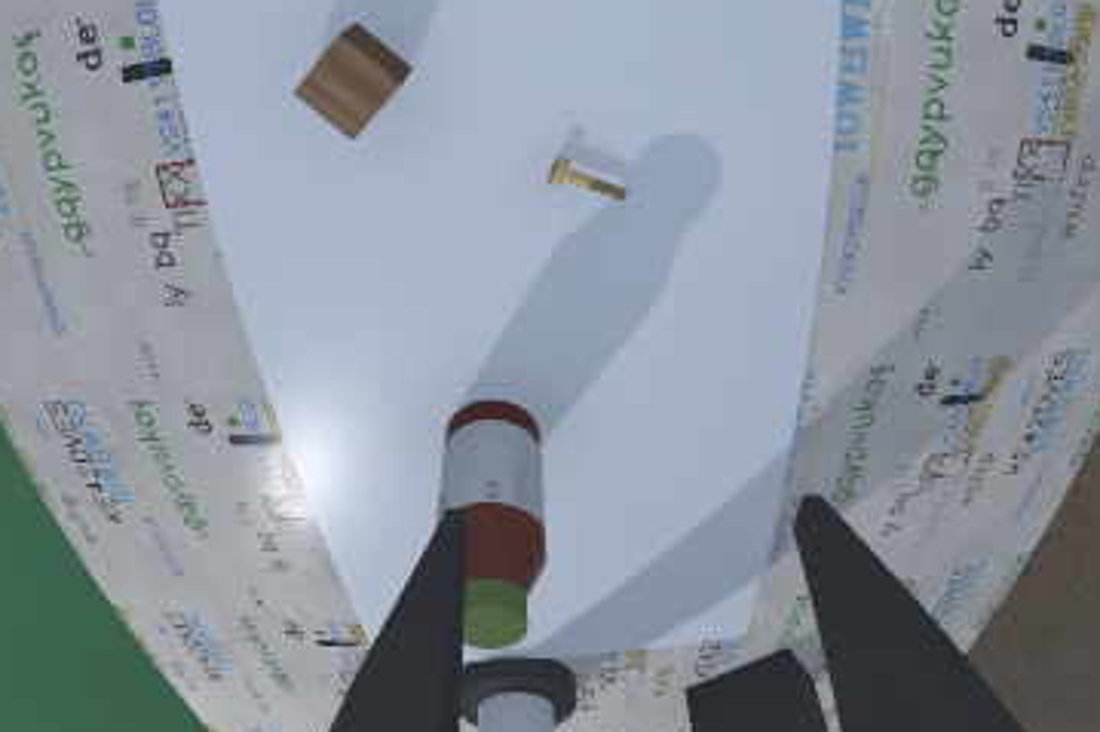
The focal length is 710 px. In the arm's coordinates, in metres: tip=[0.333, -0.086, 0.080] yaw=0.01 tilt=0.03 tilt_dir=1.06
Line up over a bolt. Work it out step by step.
Bolt: at (580, 179)
Going straight down, the gripper lands at: (571, 183)
Offset right in the picture ~ 0.003 m
Offset up in the picture ~ 0.005 m
Picture right, in the arm's axes = (cos(yaw), sin(yaw)) = (cos(0.01), sin(0.01)) = (1.000, 0.010)
Picture up, in the arm's axes = (-sin(yaw), cos(yaw)) = (-0.010, 1.000)
Move = offset right * picture right + offset up * picture up = 0.003 * (1.000, 0.010) + 0.005 * (-0.010, 1.000) = (0.003, 0.005) m
Goal = tip + move = (0.333, -0.086) + (0.003, 0.005) = (0.336, -0.081) m
Length of the move = sqrt(0.003**2 + 0.005**2) = 0.006 m
Lined up before moving (within 0.02 m)? 0.006 < 0.02, so yes
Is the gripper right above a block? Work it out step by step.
Block: at (353, 81)
Going straight down, the gripper lands at: (571, 183)
Offset right in the picture ~ -0.075 m
Offset up in the picture ~ 0.051 m
Picture right, in the arm's axes = (cos(yaw), sin(yaw)) = (cos(0.01), sin(0.01)) = (1.000, 0.010)
Picture up, in the arm's axes = (-sin(yaw), cos(yaw)) = (-0.010, 1.000)
Move = offset right * picture right + offset up * picture up = -0.075 * (1.000, 0.010) + 0.051 * (-0.010, 1.000) = (-0.076, 0.050) m
Goal = tip + move = (0.333, -0.086) + (-0.076, 0.050) = (0.257, -0.036) m
Length of the move = sqrt((-0.076)**2 + 0.050**2) = 0.091 m
Lined up (within 0.02 m)? 0.091 >= 0.02, so no
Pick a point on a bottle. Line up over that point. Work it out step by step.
Bottle: at (497, 516)
Going straight down, the gripper lands at: (571, 183)
Offset right in the picture ~ -0.033 m
Offset up in the picture ~ -0.107 m
Picture right, in the arm's axes = (cos(yaw), sin(yaw)) = (cos(0.01), sin(0.01)) = (1.000, 0.010)
Picture up, in the arm's axes = (-sin(yaw), cos(yaw)) = (-0.010, 1.000)
Move = offset right * picture right + offset up * picture up = -0.033 * (1.000, 0.010) + (-0.107) * (-0.010, 1.000) = (-0.032, -0.107) m
Goal = tip + move = (0.333, -0.086) + (-0.032, -0.107) = (0.301, -0.193) m
Length of the move = sqrt((-0.032)**2 + (-0.107)**2) = 0.112 m
Lined up before moving (within 0.02 m)? 0.112 >= 0.02, so no
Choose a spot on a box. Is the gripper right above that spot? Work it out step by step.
Box: at (758, 727)
Going straight down, the gripper lands at: (571, 183)
Offset right in the picture ~ 0.139 m
Offset up in the picture ~ -0.376 m
Picture right, in the arm's axes = (cos(yaw), sin(yaw)) = (cos(0.01), sin(0.01)) = (1.000, 0.010)
Picture up, in the arm's axes = (-sin(yaw), cos(yaw)) = (-0.010, 1.000)
Move = offset right * picture right + offset up * picture up = 0.139 * (1.000, 0.010) + (-0.376) * (-0.010, 1.000) = (0.143, -0.375) m
Goal = tip + move = (0.333, -0.086) + (0.143, -0.375) = (0.476, -0.461) m
Length of the move = sqrt(0.143**2 + (-0.375)**2) = 0.401 m
Lined up (within 0.02 m)? 0.401 >= 0.02, so no
